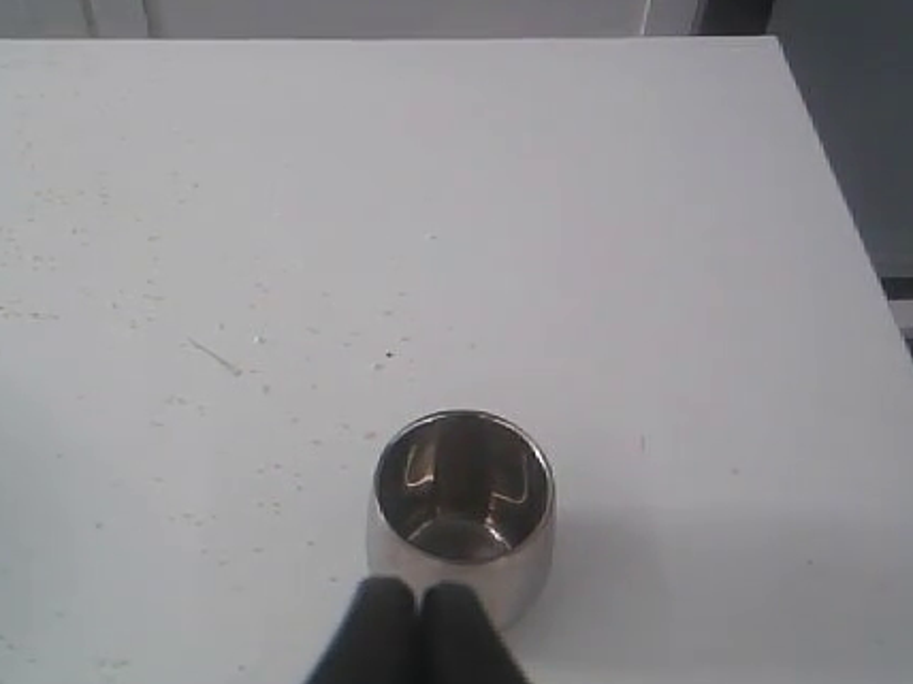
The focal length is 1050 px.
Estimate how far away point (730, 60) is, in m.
0.667
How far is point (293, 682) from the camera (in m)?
0.415
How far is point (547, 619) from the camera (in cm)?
43.3
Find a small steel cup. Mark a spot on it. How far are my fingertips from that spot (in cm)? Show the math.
Where the fingertips would meet: pixel (412, 661), depth ~ 12.0 cm
Small steel cup: pixel (459, 510), depth ~ 44.3 cm
Forward = object depth - fingertip depth = 44.3 - 12.0 = 32.3 cm
Right of the fingertips ~ 1.9 cm
Down from the fingertips ~ 2.2 cm
Total distance = sqrt(forward**2 + right**2 + down**2) = sqrt(32.3**2 + 1.9**2 + 2.2**2) = 32.4 cm
